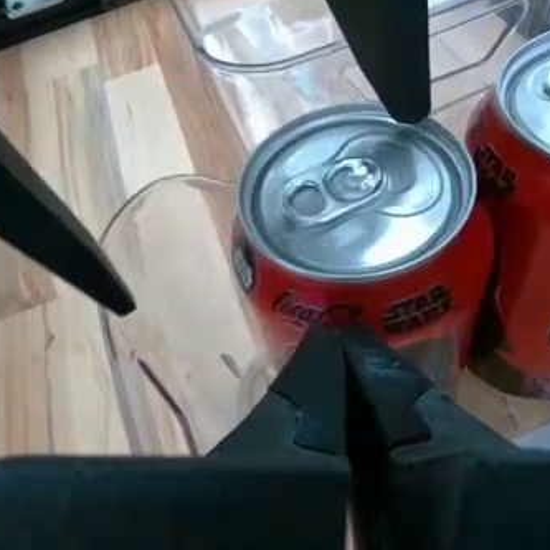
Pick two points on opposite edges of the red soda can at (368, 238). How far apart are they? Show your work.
Physical size ≈ 5.9 cm
Endpoints: (236, 220), (490, 255)
Size in pixels = √((490 − 236)² + (255 − 220)²) = 256 px
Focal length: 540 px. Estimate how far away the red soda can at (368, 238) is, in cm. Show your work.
Distance from the camera = focal length × physical size / size in pixels = 540 × 5.9 / 256 = 12.4 cm
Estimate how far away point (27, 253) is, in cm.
9.9
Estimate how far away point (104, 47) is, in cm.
43.3
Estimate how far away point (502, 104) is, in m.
0.13
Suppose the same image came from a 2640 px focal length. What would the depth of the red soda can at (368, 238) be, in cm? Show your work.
Distance from the camera = focal length × physical size / size in pixels = 2640 × 5.9 / 256 = 60.8 cm
